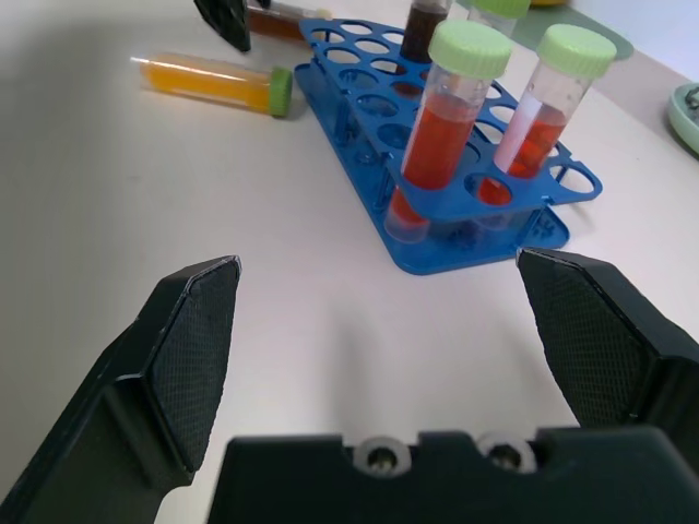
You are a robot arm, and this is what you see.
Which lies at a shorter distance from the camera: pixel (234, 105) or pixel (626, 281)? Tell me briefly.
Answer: Of pixel (234, 105) and pixel (626, 281), nearest the camera position is pixel (626, 281).
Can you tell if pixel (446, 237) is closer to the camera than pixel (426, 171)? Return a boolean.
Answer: false
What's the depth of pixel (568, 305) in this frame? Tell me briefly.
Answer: Pixel (568, 305) appears at a camera distance of 8.1 cm.
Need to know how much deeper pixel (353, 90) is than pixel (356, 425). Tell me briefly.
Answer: In this image, pixel (353, 90) is behind pixel (356, 425) by roughly 10.8 cm.
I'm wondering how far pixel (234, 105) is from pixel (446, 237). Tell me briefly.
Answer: In the real scene, pixel (446, 237) and pixel (234, 105) are separated by 18.2 cm, point to point.
